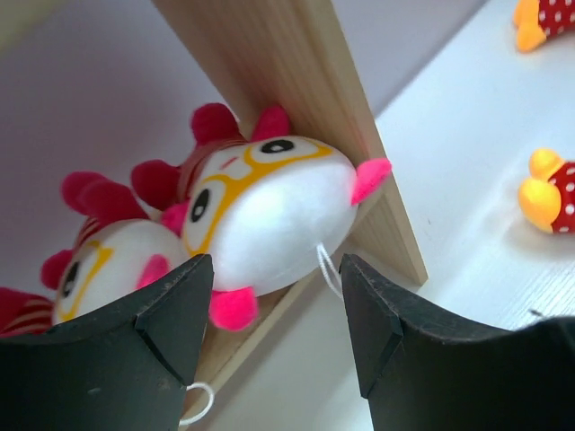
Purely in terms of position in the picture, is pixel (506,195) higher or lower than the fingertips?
In the picture, pixel (506,195) appears higher than the fingertips.
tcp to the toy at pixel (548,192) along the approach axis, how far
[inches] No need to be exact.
Still 6 inches.
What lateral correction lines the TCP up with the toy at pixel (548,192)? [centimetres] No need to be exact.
It comes to 26 centimetres to the right.
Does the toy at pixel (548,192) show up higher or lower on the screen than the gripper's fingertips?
The toy at pixel (548,192) is higher in the 2D image.
